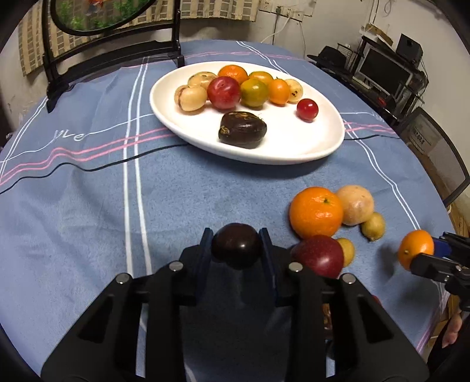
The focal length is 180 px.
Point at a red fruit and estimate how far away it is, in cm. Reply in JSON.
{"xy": [319, 256], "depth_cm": 9.3}
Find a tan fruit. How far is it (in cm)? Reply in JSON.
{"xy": [355, 204], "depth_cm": 12.8}
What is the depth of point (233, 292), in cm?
10.5
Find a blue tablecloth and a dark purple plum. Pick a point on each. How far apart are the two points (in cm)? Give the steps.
Blue tablecloth: pixel (191, 191), depth ≈ 14.9 cm
Dark purple plum: pixel (236, 250), depth ≈ 10.1 cm
Offset in the image plane ≈ 5.0 cm
Depth offset = 14.9 − 10.1 = 4.8 cm
Total distance = √(offset in the image plane² + depth offset²) = √(5.0² + 4.8²) = 6.9 cm
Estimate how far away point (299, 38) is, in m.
0.890
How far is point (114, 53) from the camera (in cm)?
26.9
